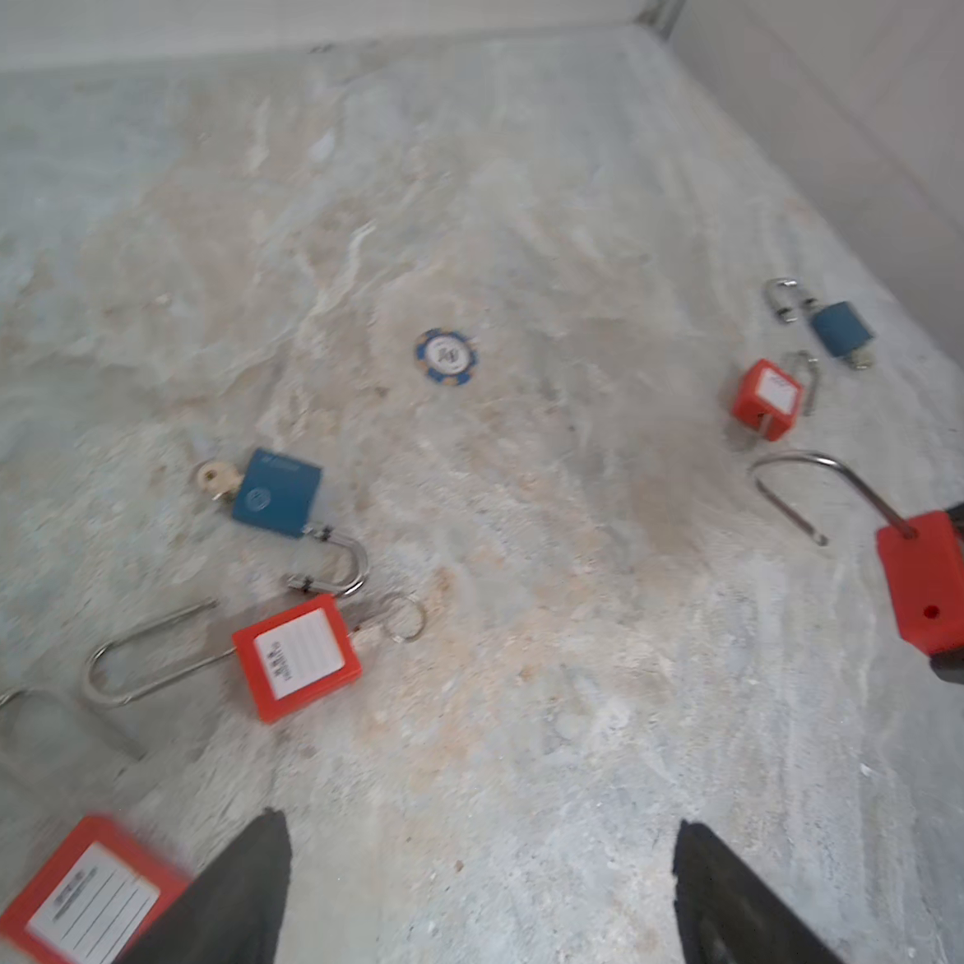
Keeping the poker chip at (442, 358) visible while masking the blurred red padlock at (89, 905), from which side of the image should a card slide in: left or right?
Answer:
left
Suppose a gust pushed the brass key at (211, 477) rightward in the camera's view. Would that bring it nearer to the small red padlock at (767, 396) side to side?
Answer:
yes
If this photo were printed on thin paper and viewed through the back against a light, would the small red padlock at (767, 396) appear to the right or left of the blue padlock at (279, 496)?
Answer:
left
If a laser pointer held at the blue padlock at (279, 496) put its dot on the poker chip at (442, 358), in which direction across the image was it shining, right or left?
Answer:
right
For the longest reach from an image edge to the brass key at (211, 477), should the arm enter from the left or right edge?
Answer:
right
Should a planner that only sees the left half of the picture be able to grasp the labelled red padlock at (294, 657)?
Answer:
yes
